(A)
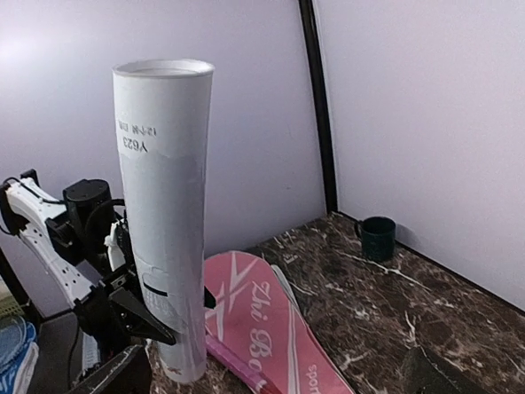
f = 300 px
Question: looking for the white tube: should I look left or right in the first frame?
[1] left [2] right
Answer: [1] left

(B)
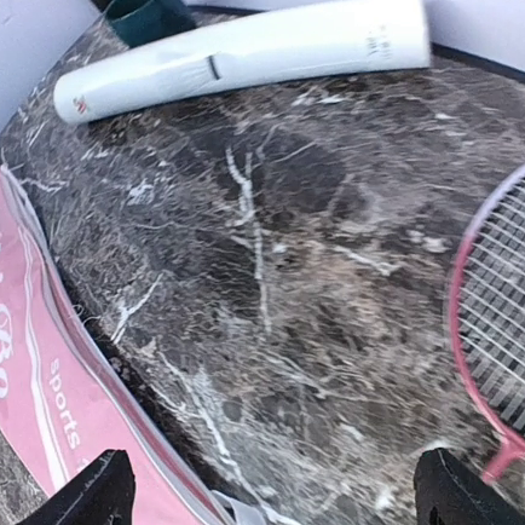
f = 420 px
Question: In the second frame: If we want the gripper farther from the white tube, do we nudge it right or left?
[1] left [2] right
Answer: [1] left

